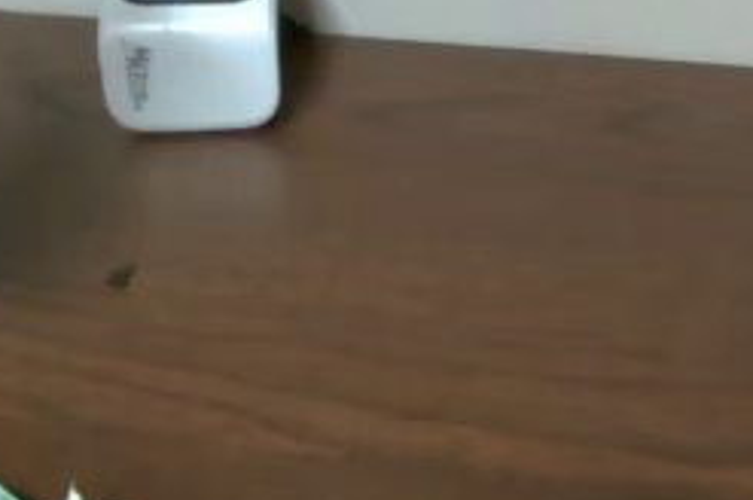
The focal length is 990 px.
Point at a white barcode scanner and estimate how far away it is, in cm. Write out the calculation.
Position in the image: (193, 19)
Opposite edges: (99, 18), (278, 18)
Size in pixels = 278 - 99 = 179 px
True size ≈ 8.8 cm
Distance = focal length * true size / size in pixels = 990 * 8.8 / 179 = 48.7 cm
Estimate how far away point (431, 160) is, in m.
0.50
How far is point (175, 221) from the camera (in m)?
0.44
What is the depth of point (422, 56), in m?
0.61
